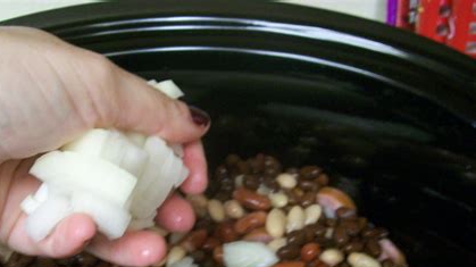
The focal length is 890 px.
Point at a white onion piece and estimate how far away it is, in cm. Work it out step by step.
Pixel: (84, 175)
Edge pixels: (35, 161), (133, 188)
Apparent size = sqrt((133 - 35)**2 + (188 - 161)**2) = 102 px
Real size ~ 4.6 cm
Depth = focal length * real size / apparent size = 890 * 4.6 / 102 = 40.1 cm
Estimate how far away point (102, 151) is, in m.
0.410
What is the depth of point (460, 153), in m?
0.458
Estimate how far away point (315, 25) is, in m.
0.479
